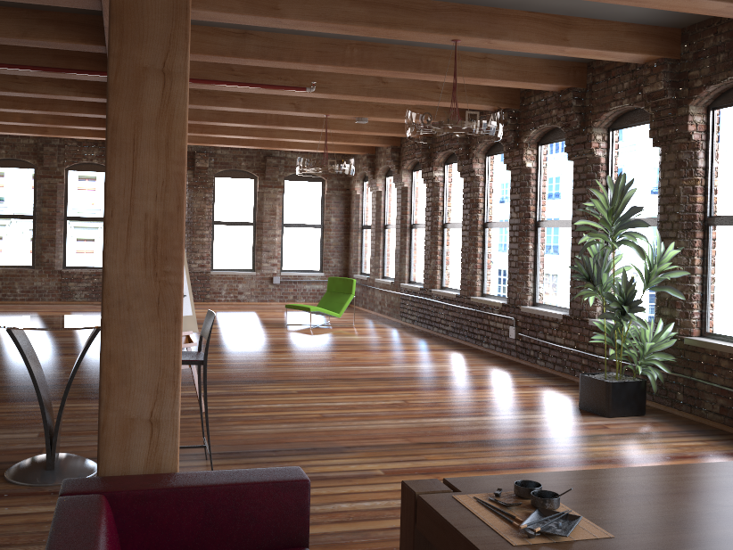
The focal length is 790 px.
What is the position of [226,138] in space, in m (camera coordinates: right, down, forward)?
(-2.59, -2.53, 14.49)

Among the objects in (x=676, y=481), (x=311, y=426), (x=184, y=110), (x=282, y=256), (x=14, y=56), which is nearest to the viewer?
(x=184, y=110)

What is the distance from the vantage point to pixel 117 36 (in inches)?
110

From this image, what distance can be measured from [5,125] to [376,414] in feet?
32.6

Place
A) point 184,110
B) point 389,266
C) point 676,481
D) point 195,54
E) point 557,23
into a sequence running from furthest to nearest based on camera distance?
point 389,266 → point 195,54 → point 557,23 → point 676,481 → point 184,110

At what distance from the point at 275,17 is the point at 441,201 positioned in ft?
22.8

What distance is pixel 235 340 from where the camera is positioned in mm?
10916

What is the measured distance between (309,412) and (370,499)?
2.21 meters

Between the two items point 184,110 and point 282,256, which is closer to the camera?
point 184,110

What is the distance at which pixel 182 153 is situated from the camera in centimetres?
290

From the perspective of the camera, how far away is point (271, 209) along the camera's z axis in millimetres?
16727

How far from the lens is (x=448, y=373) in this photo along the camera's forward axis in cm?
884

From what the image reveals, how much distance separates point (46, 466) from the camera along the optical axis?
4603mm

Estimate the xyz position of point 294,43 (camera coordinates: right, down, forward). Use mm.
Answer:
(-683, -2206, 7415)

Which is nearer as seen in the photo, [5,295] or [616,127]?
[616,127]

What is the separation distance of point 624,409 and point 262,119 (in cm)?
707

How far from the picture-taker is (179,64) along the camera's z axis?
113 inches

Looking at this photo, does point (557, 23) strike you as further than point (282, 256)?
No

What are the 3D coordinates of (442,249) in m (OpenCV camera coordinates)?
(1.21, -0.41, 12.56)

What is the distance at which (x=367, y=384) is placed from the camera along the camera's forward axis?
799 cm

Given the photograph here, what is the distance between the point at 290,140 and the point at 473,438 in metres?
8.60

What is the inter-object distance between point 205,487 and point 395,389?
16.7 ft

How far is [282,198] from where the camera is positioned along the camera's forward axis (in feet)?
55.5
